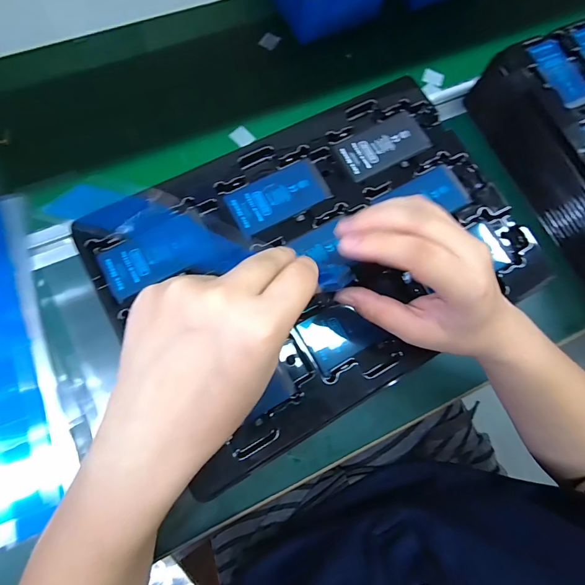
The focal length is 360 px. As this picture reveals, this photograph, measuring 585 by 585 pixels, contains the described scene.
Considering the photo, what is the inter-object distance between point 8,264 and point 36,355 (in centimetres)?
9.7

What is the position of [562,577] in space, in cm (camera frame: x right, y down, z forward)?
(14.0, 14.8, 18.5)

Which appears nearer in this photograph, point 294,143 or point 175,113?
point 294,143

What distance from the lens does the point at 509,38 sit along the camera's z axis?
0.874 m

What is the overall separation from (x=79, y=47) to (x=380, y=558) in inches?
24.18

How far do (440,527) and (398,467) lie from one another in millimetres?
149

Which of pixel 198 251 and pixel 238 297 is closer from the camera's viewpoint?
pixel 238 297

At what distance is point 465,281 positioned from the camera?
0.199 metres

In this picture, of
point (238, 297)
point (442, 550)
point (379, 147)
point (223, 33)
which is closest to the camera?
point (238, 297)

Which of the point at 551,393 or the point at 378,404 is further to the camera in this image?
the point at 378,404

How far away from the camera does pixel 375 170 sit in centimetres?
31.5

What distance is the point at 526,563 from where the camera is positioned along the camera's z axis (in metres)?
0.198

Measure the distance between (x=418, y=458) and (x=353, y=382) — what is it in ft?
0.629

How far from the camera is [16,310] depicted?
346 mm

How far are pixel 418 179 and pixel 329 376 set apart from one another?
0.634ft

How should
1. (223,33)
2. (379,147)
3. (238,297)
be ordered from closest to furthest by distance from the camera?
1. (238,297)
2. (379,147)
3. (223,33)

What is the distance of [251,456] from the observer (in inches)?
9.74

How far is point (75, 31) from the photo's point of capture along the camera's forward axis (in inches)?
17.51

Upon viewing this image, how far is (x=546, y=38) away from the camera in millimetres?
403

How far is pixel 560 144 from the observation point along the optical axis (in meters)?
0.372

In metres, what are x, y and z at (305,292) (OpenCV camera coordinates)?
(0.006, 0.000, 0.179)

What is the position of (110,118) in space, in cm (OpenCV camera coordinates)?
(-21.8, -20.8, 42.7)

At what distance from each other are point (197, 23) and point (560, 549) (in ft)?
1.984
